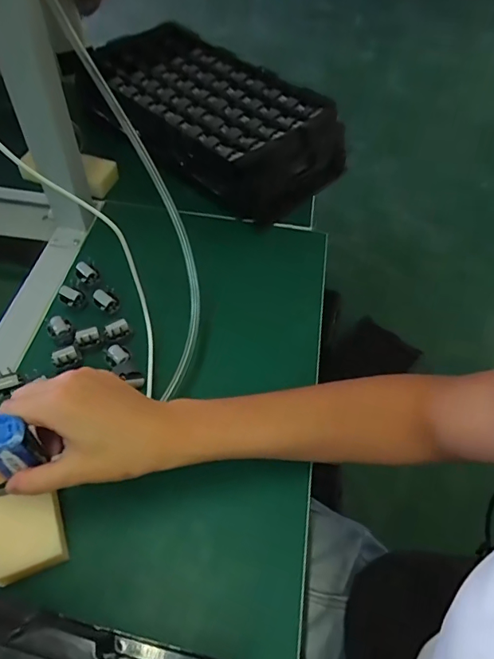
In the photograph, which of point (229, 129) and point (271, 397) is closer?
point (271, 397)

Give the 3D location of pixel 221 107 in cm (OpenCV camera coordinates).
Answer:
(-3.5, -30.2, 63.4)

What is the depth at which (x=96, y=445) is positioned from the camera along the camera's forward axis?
1.068 feet

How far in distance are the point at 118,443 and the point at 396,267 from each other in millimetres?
1307

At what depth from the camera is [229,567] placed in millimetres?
365

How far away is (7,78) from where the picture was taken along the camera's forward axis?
0.439 metres

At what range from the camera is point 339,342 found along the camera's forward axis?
1354mm

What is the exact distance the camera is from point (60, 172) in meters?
0.508

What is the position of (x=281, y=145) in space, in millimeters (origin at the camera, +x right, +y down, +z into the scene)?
(45, -237, 601)

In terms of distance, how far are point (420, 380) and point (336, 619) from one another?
24.9cm

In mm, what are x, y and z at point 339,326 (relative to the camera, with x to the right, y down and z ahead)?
(270, -8, 1356)

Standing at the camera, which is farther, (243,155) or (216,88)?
(216,88)

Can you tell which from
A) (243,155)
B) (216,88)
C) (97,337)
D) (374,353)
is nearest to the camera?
(97,337)

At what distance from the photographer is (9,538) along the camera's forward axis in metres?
0.345

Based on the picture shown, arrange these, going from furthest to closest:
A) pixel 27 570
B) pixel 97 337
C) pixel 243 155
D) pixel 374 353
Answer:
pixel 374 353
pixel 243 155
pixel 97 337
pixel 27 570

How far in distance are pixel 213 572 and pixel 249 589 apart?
3.0cm

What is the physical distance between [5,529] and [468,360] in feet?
4.251

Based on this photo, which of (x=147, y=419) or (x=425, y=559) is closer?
(x=147, y=419)

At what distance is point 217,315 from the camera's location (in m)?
0.582

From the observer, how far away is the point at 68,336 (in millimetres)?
475

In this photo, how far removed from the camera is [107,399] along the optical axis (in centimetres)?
34.2

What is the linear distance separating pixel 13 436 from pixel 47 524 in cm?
8.5

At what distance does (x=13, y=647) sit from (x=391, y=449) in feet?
0.941
